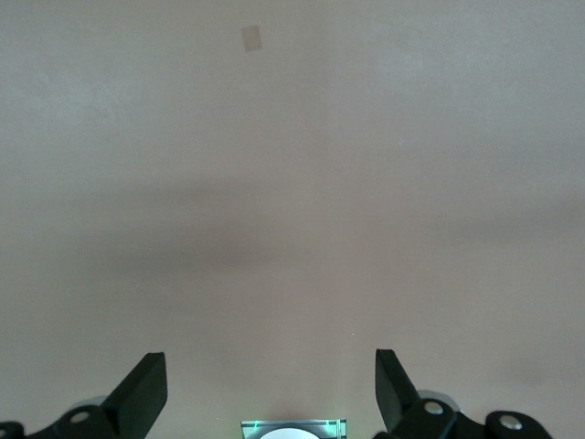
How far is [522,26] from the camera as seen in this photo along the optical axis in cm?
44.8

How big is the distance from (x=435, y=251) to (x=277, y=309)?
0.27 m

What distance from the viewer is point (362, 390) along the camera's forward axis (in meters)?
0.62

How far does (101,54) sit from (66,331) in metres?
0.46

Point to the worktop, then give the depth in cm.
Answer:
(292, 183), 51.9 cm

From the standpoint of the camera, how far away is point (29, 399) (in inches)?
25.77

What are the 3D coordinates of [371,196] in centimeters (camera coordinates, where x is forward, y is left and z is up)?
(51.9, -11.2, 4.0)

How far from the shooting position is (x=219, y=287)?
0.57 m

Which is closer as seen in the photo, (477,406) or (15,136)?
(15,136)

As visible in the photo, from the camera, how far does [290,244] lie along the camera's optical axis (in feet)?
1.79

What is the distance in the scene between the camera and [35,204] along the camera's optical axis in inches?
21.38

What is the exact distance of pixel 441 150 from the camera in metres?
0.50

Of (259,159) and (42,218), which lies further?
(42,218)

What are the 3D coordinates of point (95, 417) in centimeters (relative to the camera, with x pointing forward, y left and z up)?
(10.3, 5.9, -5.7)

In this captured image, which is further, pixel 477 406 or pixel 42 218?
pixel 477 406

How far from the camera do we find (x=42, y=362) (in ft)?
2.07

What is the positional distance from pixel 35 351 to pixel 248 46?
0.63 metres

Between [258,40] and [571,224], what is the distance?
52.0cm
